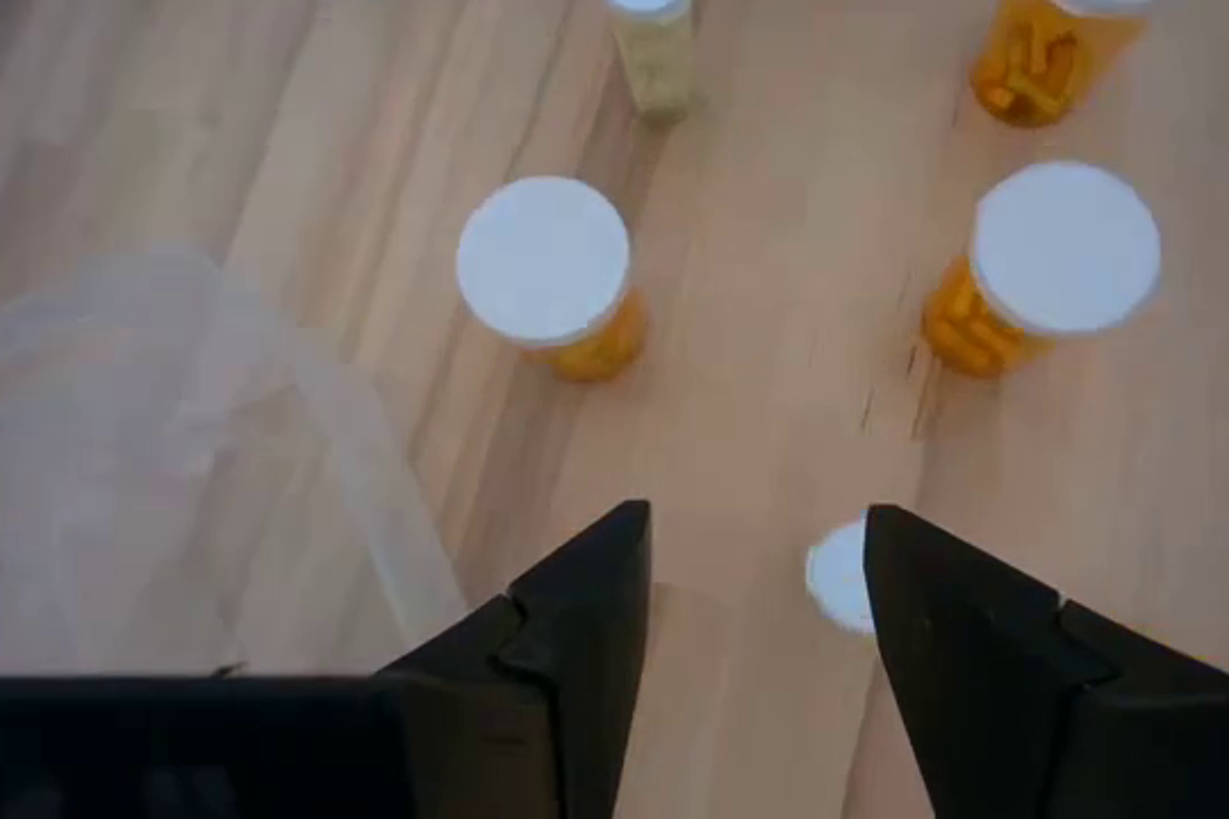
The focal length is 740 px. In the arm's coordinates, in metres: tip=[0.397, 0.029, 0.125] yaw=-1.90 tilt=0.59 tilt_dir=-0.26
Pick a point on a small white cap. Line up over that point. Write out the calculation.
Small white cap: at (836, 576)
Going straight down, the gripper lands at: (756, 573)
Offset right in the image ≈ 0.018 m
Offset up in the image ≈ -0.002 m
Image right, in the arm's axes = (cos(yaw), sin(yaw)) = (cos(-1.90), sin(-1.90)) = (-0.323, -0.946)
Image up, in the arm's axes = (-sin(yaw), cos(yaw)) = (0.946, -0.323)
Move = offset right × image right + offset up × image up = 0.018 × (-0.323, -0.946) + (-0.002) × (0.946, -0.323) = (-0.008, -0.016) m
Target = tip + move = (0.397, 0.029) + (-0.008, -0.016) = (0.389, 0.013) m
Length of the move = √((-0.008)² + (-0.016)²) = 0.018 m
Lined up to begin with (within 0.02 m)? 0.018 < 0.02, so yes
